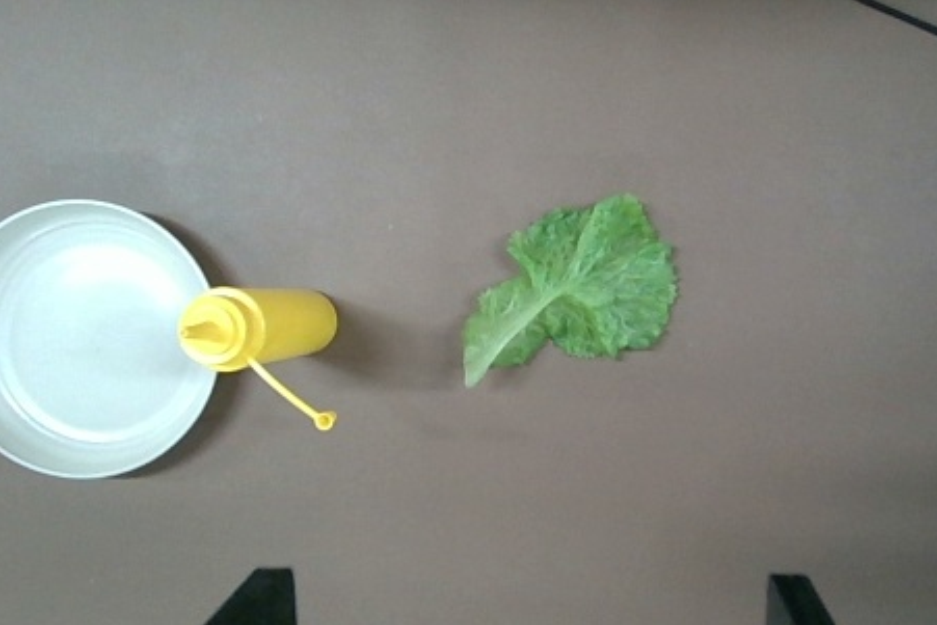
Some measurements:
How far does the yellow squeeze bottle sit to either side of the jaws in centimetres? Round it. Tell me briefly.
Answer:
Maybe 18 centimeters to the left.
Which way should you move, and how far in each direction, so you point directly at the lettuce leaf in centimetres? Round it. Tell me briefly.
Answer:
You'd go 2 centimeters to the right and 2 centimeters up.
